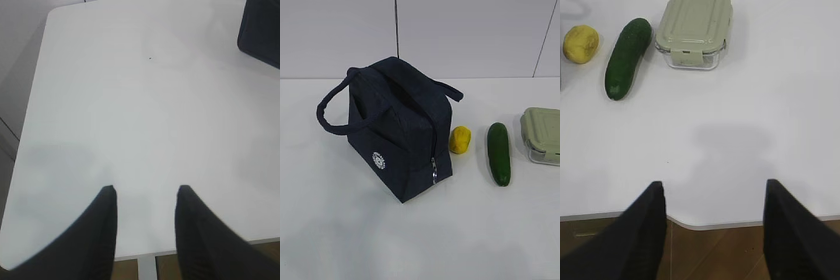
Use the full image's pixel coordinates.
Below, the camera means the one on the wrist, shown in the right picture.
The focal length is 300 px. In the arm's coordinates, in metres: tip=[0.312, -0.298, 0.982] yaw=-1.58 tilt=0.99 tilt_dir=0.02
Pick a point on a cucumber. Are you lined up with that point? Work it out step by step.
Cucumber: pixel (627, 57)
Going straight down, the gripper lands at: (720, 279)
Offset right in the image ~ -0.128 m
Offset up in the image ~ 0.301 m
Image right, in the arm's axes = (cos(yaw), sin(yaw)) = (cos(-1.58), sin(-1.58)) = (-0.009, -1.000)
Image up, in the arm's axes = (-sin(yaw), cos(yaw)) = (1.000, -0.009)
Move = offset right * image right + offset up * image up = -0.128 * (-0.009, -1.000) + 0.301 * (1.000, -0.009) = (0.302, 0.125) m
Target = tip + move = (0.312, -0.298) + (0.302, 0.125) = (0.614, -0.173) m
Distance to move = sqrt(0.302**2 + 0.125**2) = 0.327 m
Lined up (within 0.02 m)? 0.327 >= 0.02, so no
